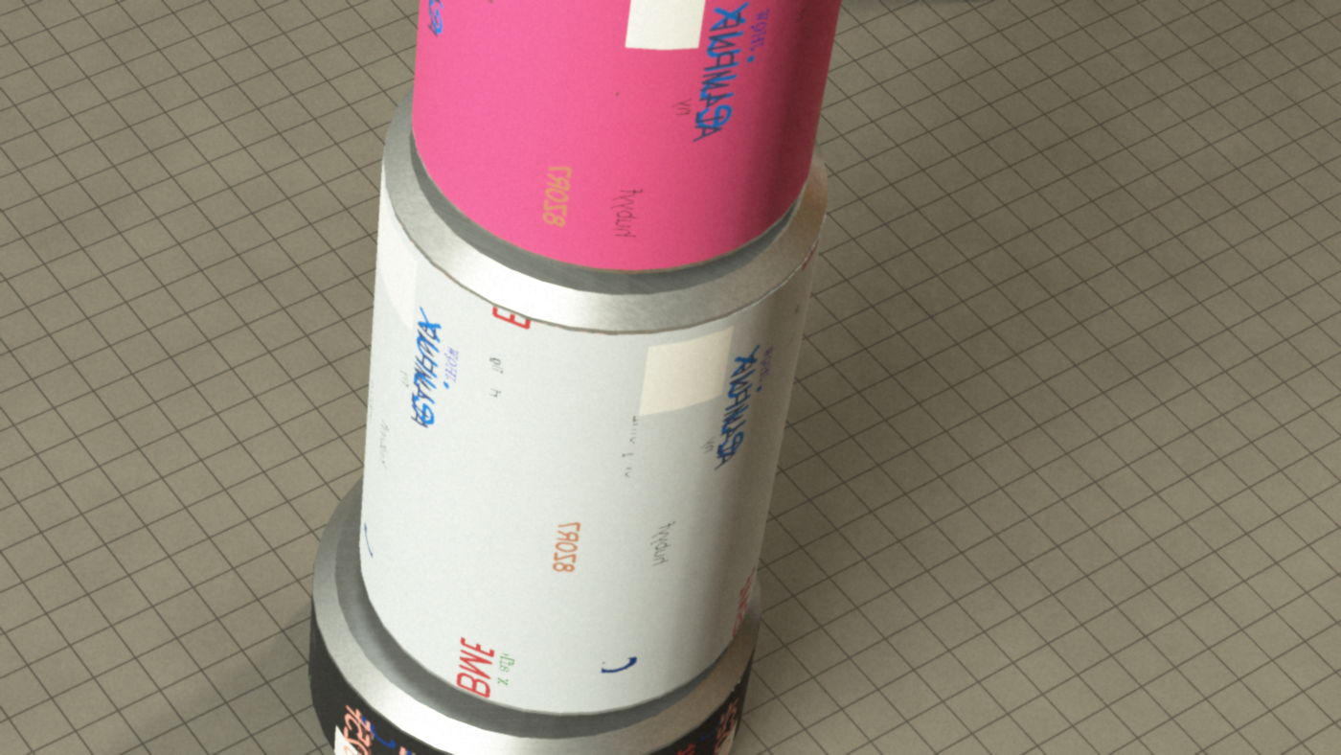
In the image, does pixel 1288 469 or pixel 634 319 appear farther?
pixel 1288 469

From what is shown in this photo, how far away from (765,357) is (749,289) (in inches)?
0.79

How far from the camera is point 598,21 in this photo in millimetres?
505

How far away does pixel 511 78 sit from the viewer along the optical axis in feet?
1.706

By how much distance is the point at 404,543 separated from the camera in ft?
1.991

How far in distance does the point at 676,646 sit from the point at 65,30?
0.831 ft

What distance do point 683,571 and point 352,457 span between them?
5.09 inches

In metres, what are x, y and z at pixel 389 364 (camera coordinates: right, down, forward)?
(-0.048, -0.002, 0.584)

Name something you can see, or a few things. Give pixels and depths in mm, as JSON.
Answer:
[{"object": "can", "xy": [570, 449], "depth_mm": 567}]

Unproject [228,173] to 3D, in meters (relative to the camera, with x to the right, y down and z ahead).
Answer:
(-0.098, -0.045, 0.760)

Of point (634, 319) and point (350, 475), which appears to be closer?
point (634, 319)

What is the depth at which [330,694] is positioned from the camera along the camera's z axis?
64.2 cm

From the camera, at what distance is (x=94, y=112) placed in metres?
0.768

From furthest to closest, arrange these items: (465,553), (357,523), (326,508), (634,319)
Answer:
(326,508), (357,523), (465,553), (634,319)

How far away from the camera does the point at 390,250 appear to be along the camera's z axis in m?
0.567

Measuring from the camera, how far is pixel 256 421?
0.712 m

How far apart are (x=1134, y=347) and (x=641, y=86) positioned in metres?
0.264

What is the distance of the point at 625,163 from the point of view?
52.5cm
